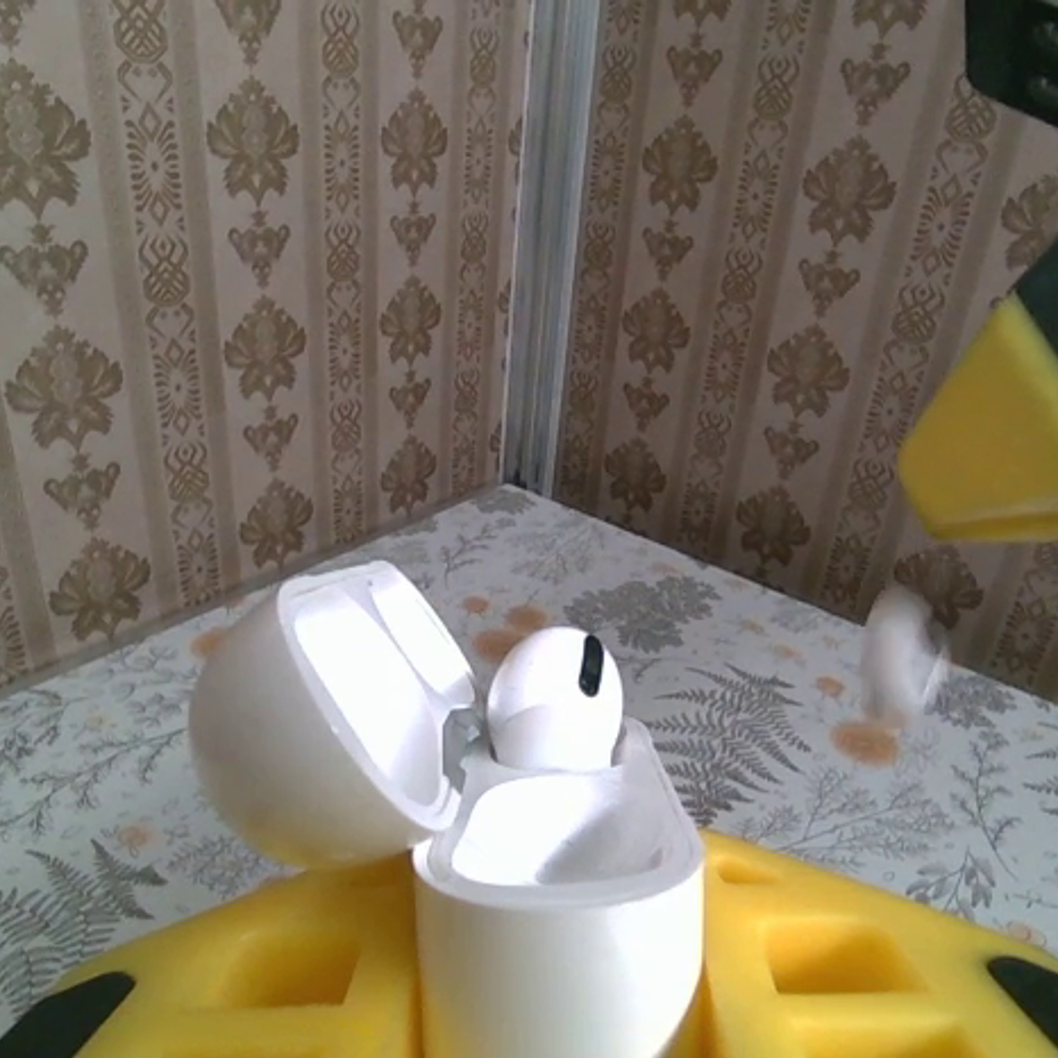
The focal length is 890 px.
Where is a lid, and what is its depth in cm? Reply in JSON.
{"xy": [330, 691], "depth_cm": 5.6}
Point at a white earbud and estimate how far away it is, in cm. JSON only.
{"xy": [557, 693], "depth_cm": 9.2}
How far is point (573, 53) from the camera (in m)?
0.71
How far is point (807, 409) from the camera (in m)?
0.70
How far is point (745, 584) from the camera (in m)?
0.70
